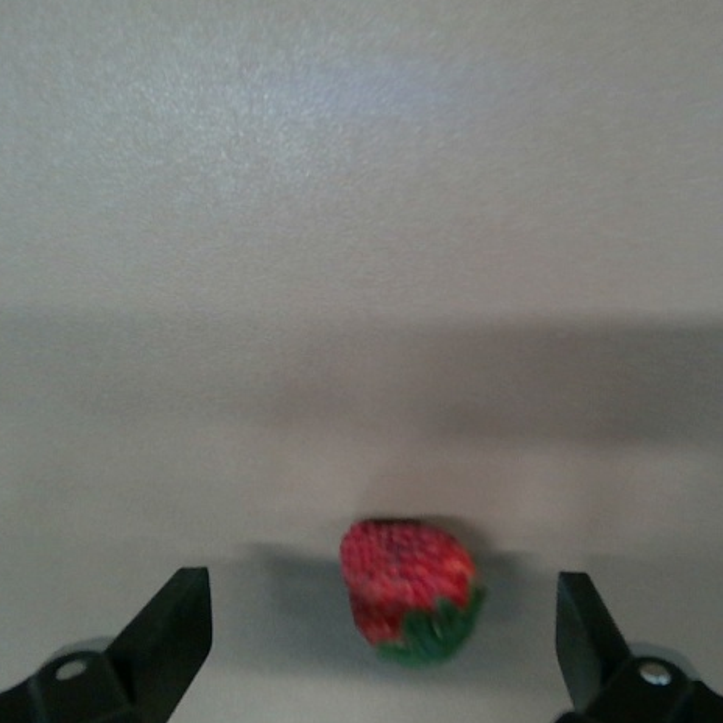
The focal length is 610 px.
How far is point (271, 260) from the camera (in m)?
0.15
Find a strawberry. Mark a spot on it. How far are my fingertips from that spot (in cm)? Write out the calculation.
Where the fingertips would meet: pixel (389, 585), depth ≈ 16.4 cm
Strawberry: pixel (416, 597), depth ≈ 14.4 cm
Forward = object depth − fingertip depth = 14.4 − 16.4 = -2.0 cm
Right of the fingertips ≈ 0.8 cm
Down from the fingertips ≈ -0.4 cm
Straight-line distance = √(forward² + right² + down²) = √((-2.0)² + 0.8² + (-0.4)²) = 2.2 cm
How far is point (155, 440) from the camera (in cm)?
16.1
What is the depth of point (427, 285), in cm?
14.6
